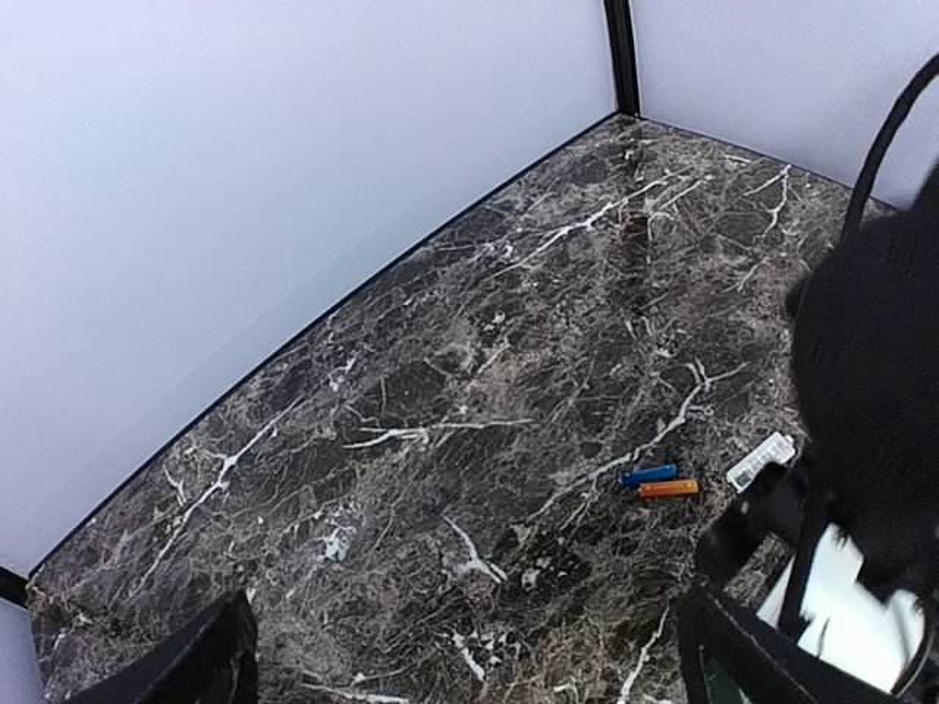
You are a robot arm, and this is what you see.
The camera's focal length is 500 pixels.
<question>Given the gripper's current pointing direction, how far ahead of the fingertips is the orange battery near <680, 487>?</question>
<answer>~7.9 inches</answer>
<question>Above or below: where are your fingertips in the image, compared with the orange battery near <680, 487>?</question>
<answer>below</answer>
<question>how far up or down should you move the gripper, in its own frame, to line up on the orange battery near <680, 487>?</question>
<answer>5.3 inches down</answer>
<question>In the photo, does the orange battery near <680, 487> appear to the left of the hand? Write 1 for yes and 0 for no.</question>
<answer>0</answer>
